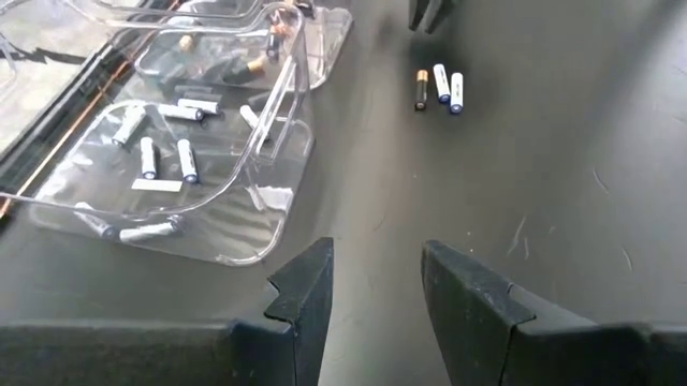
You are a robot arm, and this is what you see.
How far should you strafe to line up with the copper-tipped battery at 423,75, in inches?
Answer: right by 2.4 in
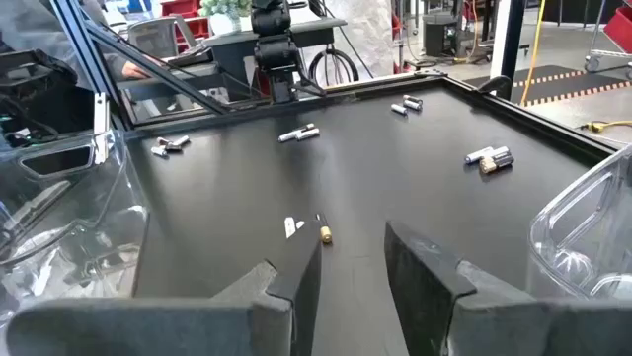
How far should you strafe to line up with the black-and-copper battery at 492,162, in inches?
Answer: right by 8.1 in
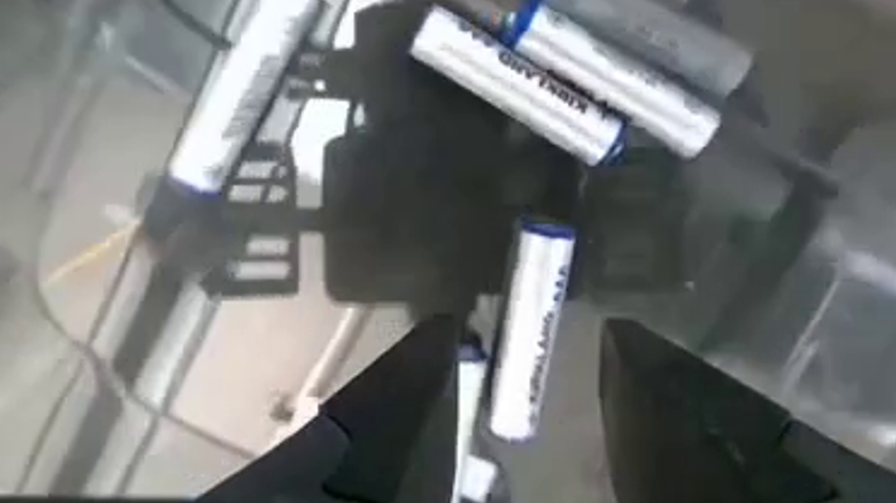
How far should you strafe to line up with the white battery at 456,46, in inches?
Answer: left by 0.4 in
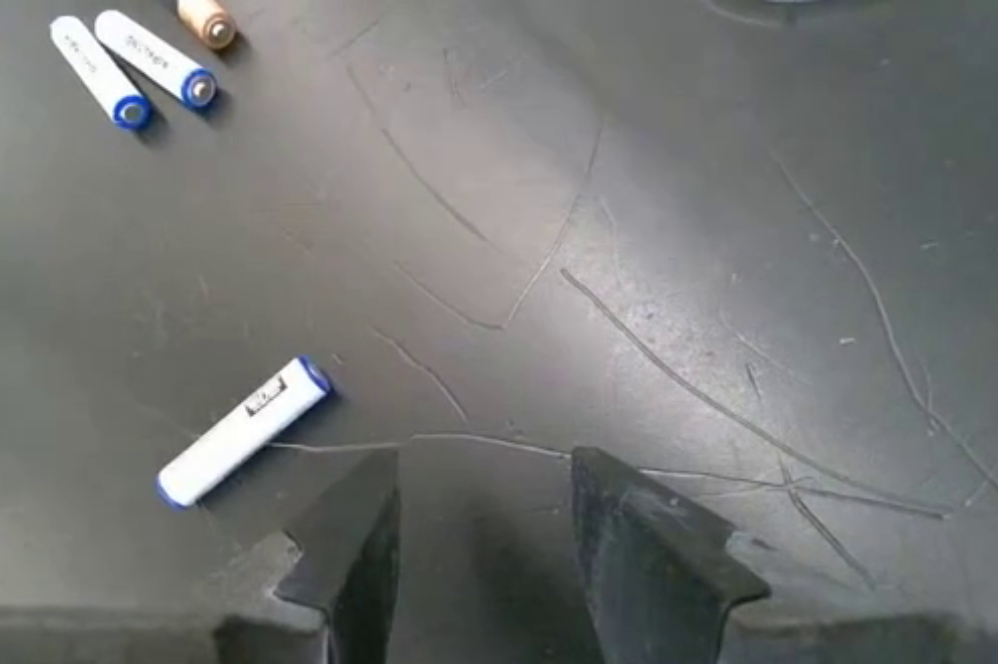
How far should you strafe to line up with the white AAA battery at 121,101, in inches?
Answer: left by 3.5 in
